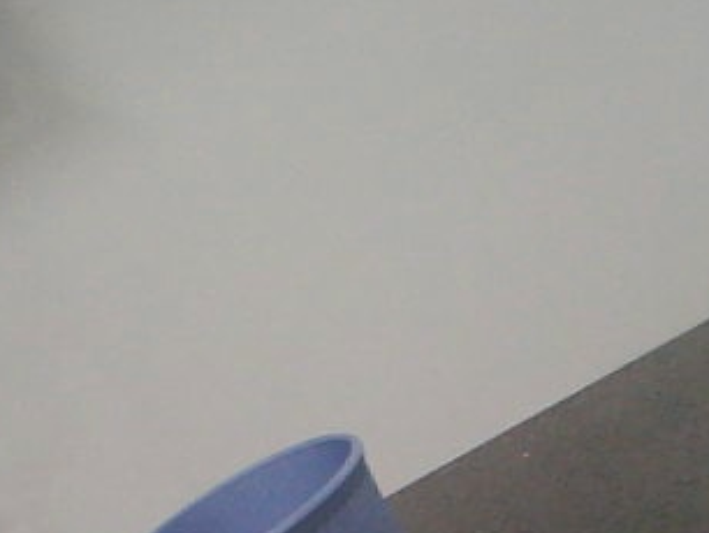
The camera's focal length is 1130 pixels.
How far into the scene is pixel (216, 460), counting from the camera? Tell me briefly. About 0.609m from the camera.
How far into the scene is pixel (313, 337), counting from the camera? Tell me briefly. About 0.606m from the camera.
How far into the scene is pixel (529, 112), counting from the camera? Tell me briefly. About 0.600m from the camera.
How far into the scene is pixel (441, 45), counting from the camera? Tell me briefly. About 0.594m from the camera.
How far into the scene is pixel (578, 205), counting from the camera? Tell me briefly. About 0.606m from the camera.
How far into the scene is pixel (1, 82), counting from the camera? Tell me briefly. About 0.582m from the camera.
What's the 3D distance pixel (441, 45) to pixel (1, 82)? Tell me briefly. Around 0.227m.
